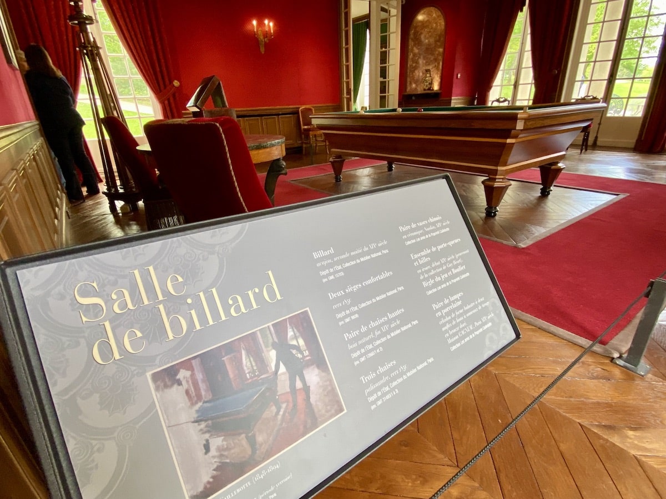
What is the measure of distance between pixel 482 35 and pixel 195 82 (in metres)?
6.30

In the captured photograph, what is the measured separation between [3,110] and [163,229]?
7.85 feet

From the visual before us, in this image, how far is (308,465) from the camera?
21.4 inches

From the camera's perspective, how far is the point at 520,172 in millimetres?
4809

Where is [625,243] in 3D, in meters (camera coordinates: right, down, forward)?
(2.08, -0.04, 2.34)

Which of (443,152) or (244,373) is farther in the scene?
(443,152)

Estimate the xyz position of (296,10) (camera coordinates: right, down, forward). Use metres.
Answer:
(-0.72, -4.69, 6.47)

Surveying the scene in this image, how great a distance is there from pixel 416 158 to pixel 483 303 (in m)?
2.79

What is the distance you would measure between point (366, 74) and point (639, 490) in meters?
11.7

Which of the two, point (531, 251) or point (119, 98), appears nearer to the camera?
point (531, 251)

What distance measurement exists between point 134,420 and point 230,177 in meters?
0.90

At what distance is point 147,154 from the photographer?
213 cm

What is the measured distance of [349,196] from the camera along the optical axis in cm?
70

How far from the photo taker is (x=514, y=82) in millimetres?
7383

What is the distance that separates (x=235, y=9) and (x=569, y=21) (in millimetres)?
6183

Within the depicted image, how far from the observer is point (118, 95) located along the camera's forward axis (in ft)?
18.7

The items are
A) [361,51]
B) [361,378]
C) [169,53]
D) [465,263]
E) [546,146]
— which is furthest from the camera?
[361,51]

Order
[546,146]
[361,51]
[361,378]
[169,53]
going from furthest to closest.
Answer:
[361,51] > [169,53] > [546,146] > [361,378]

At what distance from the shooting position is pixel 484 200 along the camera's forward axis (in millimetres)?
3568

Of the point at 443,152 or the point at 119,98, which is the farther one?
the point at 119,98

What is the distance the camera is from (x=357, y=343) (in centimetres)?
62

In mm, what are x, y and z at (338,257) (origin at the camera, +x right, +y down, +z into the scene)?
(10, 16, 641)

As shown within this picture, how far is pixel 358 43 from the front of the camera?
10.7 meters
